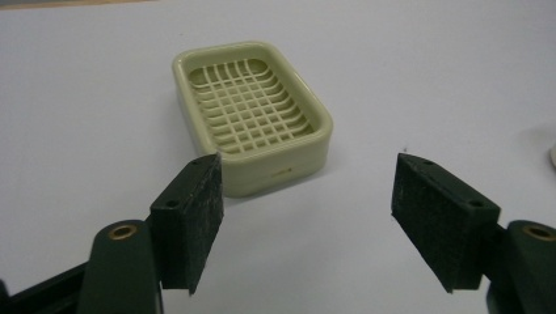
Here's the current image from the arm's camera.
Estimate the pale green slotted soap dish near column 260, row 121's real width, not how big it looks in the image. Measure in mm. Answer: 85 millimetres
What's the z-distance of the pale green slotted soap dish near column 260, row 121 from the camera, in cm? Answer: 20.1 centimetres
